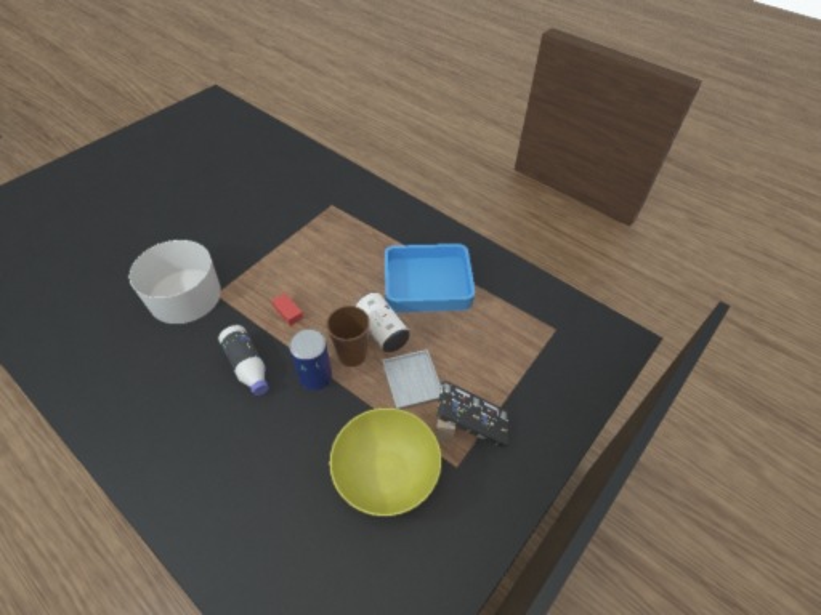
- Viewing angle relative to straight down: 38°
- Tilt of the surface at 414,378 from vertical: 90°
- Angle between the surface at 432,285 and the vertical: 90°
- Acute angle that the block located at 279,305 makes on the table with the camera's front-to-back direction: 42°
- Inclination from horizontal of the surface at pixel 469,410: 34°
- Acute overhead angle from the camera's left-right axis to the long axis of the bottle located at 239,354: 57°
